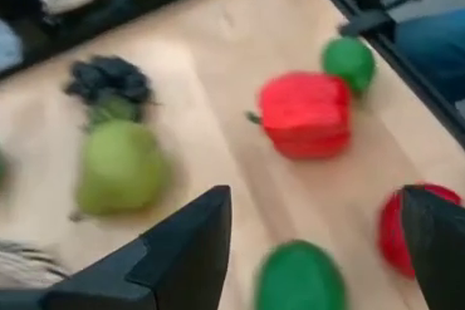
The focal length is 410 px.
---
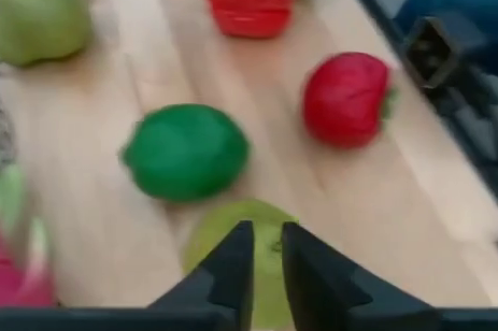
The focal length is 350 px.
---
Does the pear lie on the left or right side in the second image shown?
left

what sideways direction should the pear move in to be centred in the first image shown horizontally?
right

